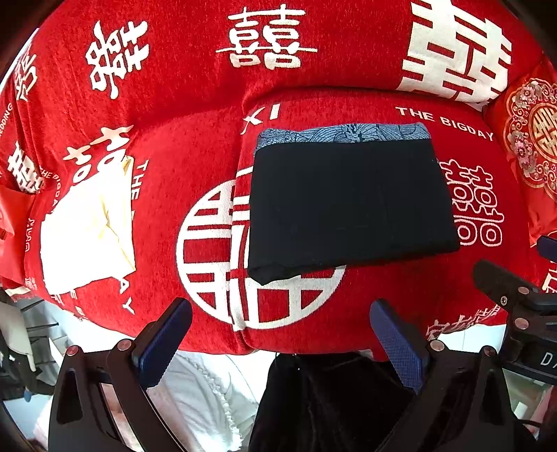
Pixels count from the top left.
Q1. From where this photo was taken, how far away is the black pants at (348, 205)? Use centimetres.
A1. 25.9 centimetres

Q2. I want to know how far the red sofa seat at (195, 167) is from the camera. Use centimetres.
A2. 41.3 centimetres

Q3. Please compare pixel (262, 193) and pixel (318, 83) and say which is nearer to the camera.
A3. pixel (262, 193)

Q4. If I'm looking through this camera, how far away is pixel (140, 138)? Use centimetres.
A4. 46.5 centimetres

Q5. Between the red sofa seat at (195, 167) and the black pants at (348, 205), what's the distance? Use centimetres.
A5. 32.5 centimetres

Q6. Can you estimate how far pixel (246, 108) is from pixel (377, 283)? Use centimetres.
A6. 47.9 centimetres

Q7. Which is at a greater distance from the camera, pixel (377, 283) or pixel (121, 182)?
A7. pixel (121, 182)

